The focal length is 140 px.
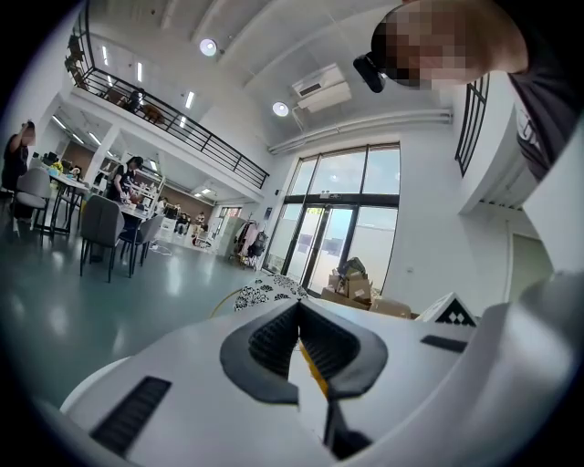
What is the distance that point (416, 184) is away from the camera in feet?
7.150

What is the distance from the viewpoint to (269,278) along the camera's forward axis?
70.3 cm

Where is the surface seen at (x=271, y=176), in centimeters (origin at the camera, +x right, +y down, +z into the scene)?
(-88.0, -227.4, 537.3)

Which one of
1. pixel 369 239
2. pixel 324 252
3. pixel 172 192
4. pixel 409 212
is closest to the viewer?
pixel 409 212

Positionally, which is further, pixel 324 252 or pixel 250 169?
pixel 250 169

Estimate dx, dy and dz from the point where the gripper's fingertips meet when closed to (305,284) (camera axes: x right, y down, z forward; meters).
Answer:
(0.315, 1.331, 3.398)

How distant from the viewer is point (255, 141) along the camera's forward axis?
15.914 feet

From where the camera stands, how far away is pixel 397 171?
2.773m

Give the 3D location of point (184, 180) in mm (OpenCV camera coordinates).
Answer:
(-5571, -2677, 5787)

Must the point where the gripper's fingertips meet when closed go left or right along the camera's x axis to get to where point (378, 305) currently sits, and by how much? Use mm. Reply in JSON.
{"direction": "right", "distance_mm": 1174}

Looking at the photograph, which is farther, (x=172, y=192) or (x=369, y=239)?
(x=172, y=192)

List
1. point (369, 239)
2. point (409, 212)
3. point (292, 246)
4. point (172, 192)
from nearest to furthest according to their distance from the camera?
point (409, 212) < point (369, 239) < point (292, 246) < point (172, 192)

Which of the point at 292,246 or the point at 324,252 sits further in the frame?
the point at 292,246

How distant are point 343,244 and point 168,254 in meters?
4.049

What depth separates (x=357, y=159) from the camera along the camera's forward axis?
11.778 ft

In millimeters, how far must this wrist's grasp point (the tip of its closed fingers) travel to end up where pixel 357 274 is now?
2352

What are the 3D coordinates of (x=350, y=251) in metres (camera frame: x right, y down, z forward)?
(1.339, 0.449, 3.039)

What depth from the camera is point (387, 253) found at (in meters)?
2.530

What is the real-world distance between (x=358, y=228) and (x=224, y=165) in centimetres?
457.4

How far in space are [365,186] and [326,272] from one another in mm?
2406

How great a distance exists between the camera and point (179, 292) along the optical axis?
4.512 feet

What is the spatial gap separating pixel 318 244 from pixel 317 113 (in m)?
4.609

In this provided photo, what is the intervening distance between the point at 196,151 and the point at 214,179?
3.454ft

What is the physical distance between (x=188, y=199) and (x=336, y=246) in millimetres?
9100

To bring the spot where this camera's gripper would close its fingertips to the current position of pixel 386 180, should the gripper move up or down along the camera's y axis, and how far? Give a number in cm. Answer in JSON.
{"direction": "up", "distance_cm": 133.4}

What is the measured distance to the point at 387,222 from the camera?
2.710 metres

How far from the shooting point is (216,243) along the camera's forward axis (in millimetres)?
6198
